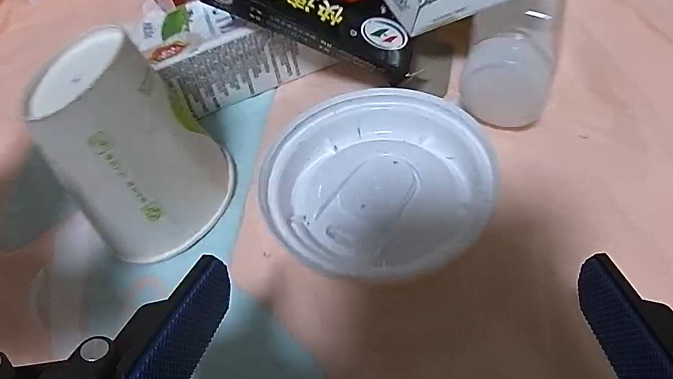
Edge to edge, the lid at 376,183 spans 9.7 centimetres.
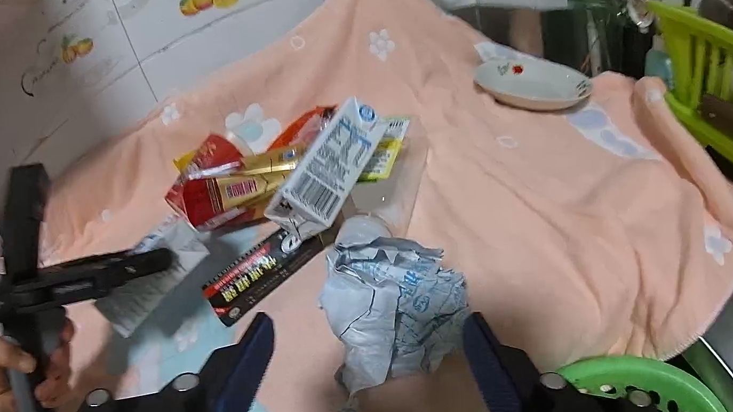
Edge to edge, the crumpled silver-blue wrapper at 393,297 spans 7.6 centimetres.
